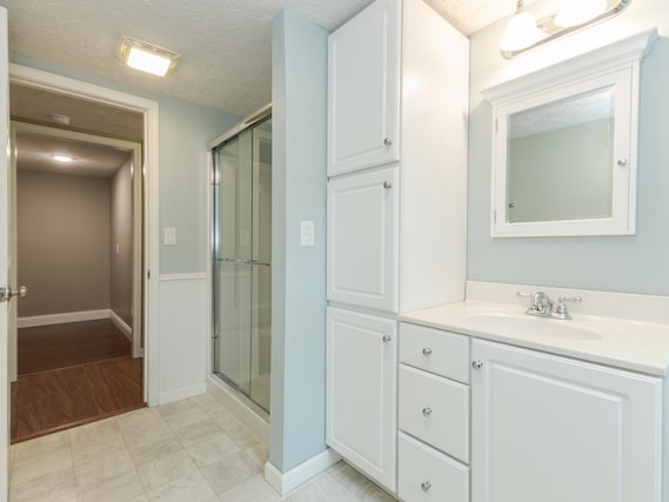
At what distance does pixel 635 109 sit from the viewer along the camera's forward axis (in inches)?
47.5

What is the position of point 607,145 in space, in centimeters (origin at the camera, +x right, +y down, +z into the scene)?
(105, -41, 129)

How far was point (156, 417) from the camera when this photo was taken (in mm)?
2222

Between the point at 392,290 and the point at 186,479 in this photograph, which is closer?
the point at 392,290

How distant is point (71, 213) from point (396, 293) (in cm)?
537

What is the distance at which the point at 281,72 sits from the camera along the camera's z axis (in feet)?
5.07

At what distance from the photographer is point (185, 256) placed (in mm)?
2558

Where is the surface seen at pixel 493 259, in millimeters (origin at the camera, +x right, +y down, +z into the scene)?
(769, 40, 1627)

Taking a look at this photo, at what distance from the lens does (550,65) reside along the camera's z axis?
139 cm

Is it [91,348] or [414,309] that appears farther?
[91,348]

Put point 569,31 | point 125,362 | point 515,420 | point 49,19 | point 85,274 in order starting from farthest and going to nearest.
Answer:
point 85,274, point 125,362, point 49,19, point 569,31, point 515,420

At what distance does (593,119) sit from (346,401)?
1583 mm

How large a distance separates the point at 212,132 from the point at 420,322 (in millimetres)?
2233

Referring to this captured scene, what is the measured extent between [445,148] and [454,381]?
102cm

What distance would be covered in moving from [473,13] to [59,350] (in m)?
4.63

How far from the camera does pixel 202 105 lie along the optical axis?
260cm

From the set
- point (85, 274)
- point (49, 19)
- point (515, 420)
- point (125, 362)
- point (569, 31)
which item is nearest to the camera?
point (515, 420)

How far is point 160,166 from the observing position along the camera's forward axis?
7.96ft

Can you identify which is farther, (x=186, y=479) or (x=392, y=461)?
(x=186, y=479)

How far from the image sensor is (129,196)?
3930mm

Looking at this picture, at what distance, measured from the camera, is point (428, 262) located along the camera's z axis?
1.50 meters

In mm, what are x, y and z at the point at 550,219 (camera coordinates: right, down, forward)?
(926, -135, 1435)

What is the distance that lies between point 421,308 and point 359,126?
0.85 m
